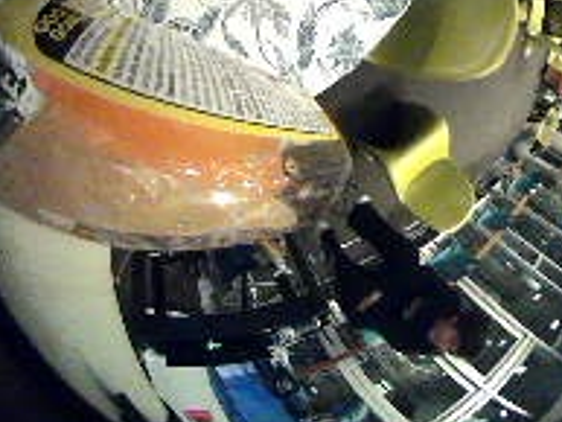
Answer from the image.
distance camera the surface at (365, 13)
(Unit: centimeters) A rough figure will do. 23
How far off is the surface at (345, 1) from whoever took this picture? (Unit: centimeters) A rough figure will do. 21
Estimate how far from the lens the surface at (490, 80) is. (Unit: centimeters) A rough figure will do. 142
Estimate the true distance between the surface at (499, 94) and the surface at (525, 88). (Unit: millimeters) 1231
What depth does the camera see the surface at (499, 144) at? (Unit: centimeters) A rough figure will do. 246
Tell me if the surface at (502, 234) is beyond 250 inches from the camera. No.
